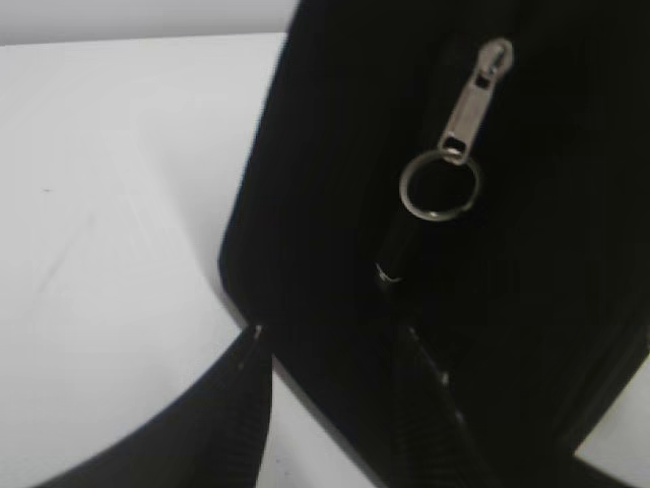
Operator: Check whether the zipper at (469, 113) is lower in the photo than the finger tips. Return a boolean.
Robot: False
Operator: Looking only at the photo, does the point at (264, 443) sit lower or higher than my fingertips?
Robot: Lower
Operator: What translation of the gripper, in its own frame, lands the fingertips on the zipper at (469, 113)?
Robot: Right: 1.4 in, up: 2.1 in, forward: 1.4 in
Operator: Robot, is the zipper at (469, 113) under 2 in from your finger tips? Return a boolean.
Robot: False
